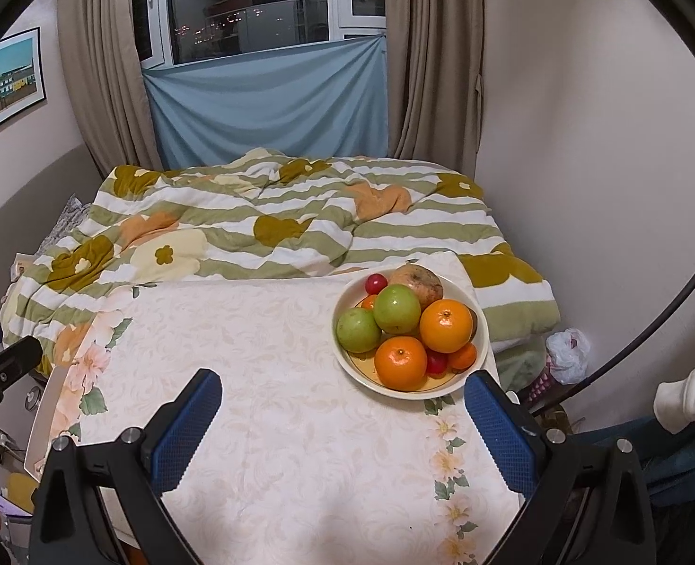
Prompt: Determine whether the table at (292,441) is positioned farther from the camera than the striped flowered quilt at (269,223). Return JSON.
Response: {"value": false}

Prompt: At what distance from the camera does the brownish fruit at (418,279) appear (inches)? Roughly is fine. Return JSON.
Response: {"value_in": 14}

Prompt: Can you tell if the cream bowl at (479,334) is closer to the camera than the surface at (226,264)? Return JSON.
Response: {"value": true}

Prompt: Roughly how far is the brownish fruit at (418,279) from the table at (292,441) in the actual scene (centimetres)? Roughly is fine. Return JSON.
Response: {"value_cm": 23}

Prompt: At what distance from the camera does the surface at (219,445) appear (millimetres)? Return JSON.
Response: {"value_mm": 261}

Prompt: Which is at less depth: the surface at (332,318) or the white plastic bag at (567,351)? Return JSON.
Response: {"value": "surface at (332,318)"}

